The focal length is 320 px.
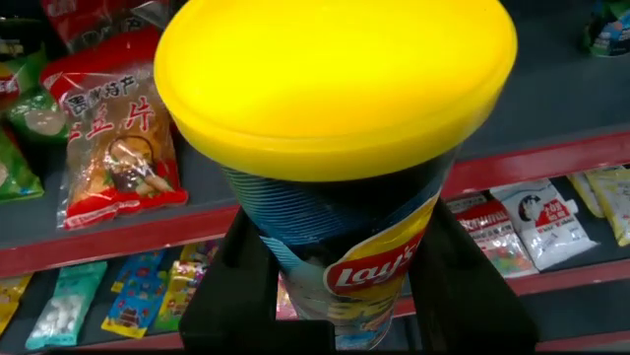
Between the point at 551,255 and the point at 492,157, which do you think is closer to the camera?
the point at 492,157

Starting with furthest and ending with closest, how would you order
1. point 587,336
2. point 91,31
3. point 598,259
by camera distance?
point 587,336 → point 598,259 → point 91,31

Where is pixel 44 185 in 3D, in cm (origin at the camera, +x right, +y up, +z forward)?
(-44.1, 0.0, 51.1)

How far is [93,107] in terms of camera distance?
42.7cm

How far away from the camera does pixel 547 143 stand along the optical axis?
36.4 cm

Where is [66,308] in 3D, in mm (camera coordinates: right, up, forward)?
(-621, -301, 783)

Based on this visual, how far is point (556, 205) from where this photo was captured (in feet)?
2.32

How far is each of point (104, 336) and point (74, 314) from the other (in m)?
0.10

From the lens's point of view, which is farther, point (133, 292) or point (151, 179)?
point (133, 292)

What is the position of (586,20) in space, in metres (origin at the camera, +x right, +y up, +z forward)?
(0.422, 0.261, 0.503)

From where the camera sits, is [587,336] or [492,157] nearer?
[492,157]

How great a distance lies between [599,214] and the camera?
716 millimetres

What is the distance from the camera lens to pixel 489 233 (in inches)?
27.43

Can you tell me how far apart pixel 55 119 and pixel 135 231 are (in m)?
0.29

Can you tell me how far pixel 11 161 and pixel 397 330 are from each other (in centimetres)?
101.6

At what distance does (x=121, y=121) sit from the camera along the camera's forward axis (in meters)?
0.41

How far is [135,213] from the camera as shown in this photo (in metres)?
0.41

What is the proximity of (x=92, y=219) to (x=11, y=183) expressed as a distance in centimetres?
18.8

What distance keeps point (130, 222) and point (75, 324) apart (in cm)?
56.3

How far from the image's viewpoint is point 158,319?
0.73 m

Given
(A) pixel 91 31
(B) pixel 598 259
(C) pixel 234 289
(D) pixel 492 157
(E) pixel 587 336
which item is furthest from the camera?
(E) pixel 587 336

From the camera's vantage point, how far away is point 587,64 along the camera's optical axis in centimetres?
44.4

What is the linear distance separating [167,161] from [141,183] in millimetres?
44
